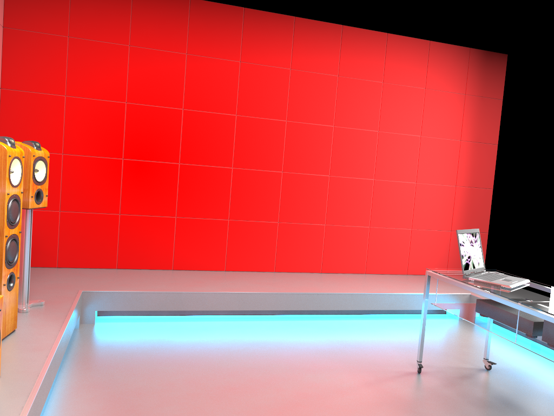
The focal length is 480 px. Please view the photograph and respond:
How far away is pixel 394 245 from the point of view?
16.9 ft

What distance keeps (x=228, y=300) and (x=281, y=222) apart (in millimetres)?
1171

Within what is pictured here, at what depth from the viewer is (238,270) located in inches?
185

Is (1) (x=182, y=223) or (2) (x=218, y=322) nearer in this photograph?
(2) (x=218, y=322)

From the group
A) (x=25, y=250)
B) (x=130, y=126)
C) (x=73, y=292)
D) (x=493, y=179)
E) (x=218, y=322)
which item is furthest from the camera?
(x=493, y=179)

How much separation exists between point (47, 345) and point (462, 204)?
439 centimetres

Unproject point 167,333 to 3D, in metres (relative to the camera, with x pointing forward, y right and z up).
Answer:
(3.51, -0.80, -0.92)

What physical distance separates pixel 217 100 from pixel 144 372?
2.60 meters

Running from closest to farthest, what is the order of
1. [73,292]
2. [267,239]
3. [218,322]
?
[73,292], [218,322], [267,239]

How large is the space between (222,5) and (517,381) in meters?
3.87

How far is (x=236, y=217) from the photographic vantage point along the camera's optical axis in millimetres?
4639

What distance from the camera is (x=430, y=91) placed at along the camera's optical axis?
5.10 meters

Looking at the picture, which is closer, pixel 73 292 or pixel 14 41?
pixel 73 292

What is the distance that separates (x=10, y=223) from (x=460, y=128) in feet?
14.7

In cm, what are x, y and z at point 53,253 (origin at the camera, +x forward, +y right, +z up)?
(421, -196, -40)

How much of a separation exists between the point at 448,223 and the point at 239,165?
243 cm

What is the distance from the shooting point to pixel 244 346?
338 centimetres

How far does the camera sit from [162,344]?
3.29 m

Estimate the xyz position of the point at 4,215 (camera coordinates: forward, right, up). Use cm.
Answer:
(240, -136, -4)

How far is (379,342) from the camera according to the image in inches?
146

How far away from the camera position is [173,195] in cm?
445

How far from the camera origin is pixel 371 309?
13.9 feet

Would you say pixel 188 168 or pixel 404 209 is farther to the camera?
pixel 404 209
